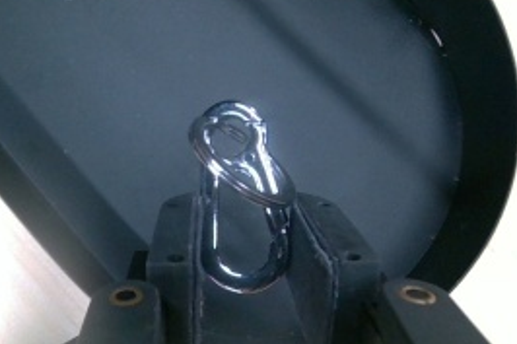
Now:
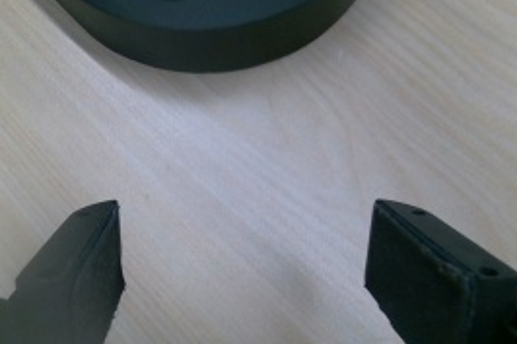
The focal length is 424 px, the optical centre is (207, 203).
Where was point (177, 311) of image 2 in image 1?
out of view
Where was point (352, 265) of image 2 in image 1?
out of view
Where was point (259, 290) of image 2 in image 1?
out of view
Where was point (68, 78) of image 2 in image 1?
hidden
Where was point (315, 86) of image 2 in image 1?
out of view
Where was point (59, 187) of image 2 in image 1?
out of view
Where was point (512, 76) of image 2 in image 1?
out of view
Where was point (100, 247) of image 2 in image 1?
on the gripper
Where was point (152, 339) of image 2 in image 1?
out of view
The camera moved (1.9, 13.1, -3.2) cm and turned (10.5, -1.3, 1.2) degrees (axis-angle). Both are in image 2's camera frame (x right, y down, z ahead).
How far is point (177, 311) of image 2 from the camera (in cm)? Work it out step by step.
Match in image 1: out of view, so can't triangulate
Depth: about 15.4 cm
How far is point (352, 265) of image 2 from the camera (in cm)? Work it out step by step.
Match in image 1: out of view, so can't triangulate
Depth: about 15.3 cm
